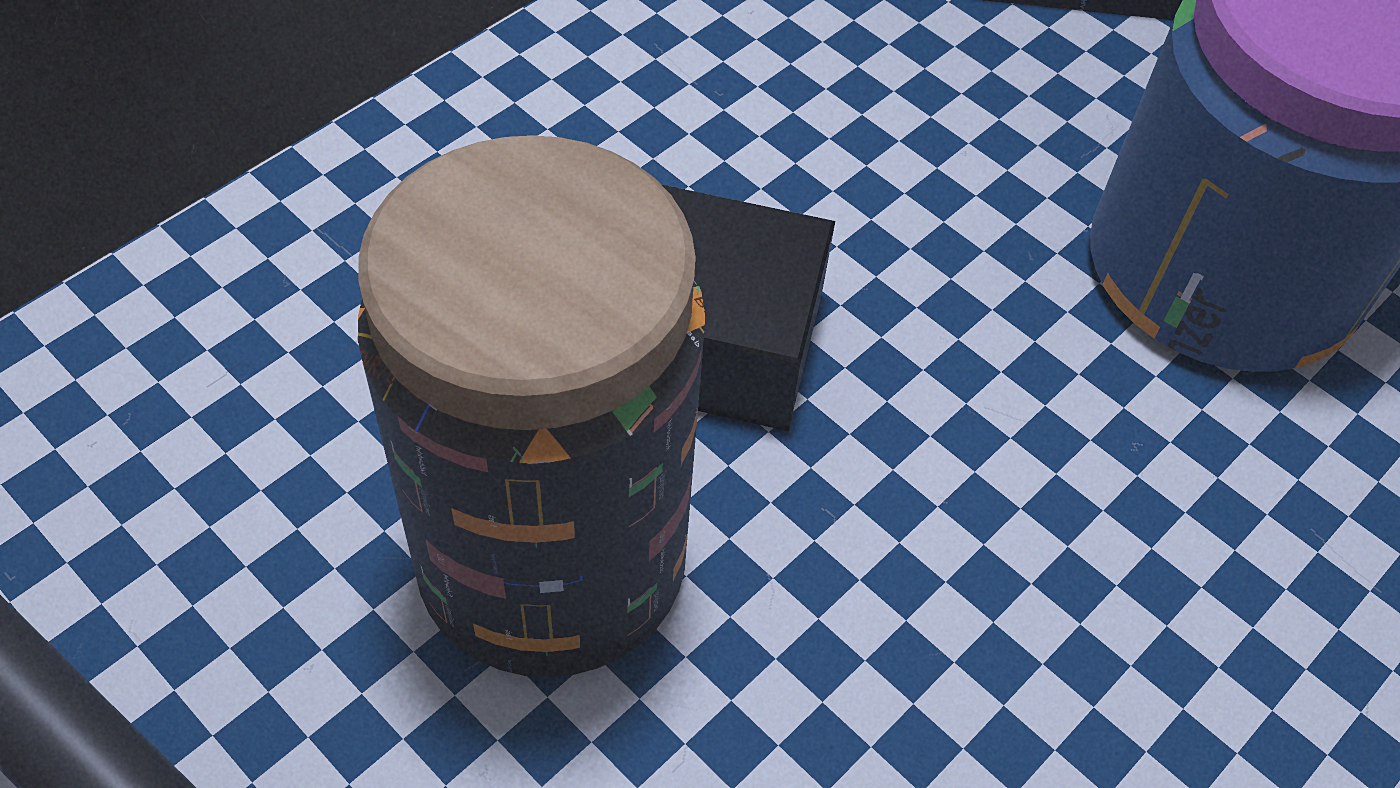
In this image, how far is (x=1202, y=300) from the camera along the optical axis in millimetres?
393

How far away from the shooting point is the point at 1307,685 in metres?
0.362

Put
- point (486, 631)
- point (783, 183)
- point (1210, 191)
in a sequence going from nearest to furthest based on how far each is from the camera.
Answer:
point (486, 631)
point (1210, 191)
point (783, 183)

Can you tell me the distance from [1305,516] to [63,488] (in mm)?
328

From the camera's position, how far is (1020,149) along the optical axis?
1.516 feet

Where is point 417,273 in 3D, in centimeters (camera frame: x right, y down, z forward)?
(-5.2, -2.2, 26.6)

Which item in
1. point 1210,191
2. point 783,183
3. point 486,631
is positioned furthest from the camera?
point 783,183

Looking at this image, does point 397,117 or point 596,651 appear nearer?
point 596,651

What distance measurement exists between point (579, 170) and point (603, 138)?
0.586 feet

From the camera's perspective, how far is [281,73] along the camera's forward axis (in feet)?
5.421

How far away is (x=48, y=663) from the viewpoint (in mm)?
281

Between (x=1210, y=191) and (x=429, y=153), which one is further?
(x=429, y=153)

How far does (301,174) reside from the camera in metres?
0.442

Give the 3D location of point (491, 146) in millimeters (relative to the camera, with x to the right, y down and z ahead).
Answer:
(-41, -48, 284)

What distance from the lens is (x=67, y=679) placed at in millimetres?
281

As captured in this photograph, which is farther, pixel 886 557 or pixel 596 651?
pixel 886 557

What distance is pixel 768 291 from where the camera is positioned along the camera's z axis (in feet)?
1.254

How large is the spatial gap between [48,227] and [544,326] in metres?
1.418

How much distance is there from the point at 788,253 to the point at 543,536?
0.430 feet

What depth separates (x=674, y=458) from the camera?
0.973 ft

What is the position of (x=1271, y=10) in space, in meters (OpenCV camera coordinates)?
(0.136, -0.092, 0.348)

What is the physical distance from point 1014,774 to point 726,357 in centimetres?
12.4

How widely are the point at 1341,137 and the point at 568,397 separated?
0.201 m
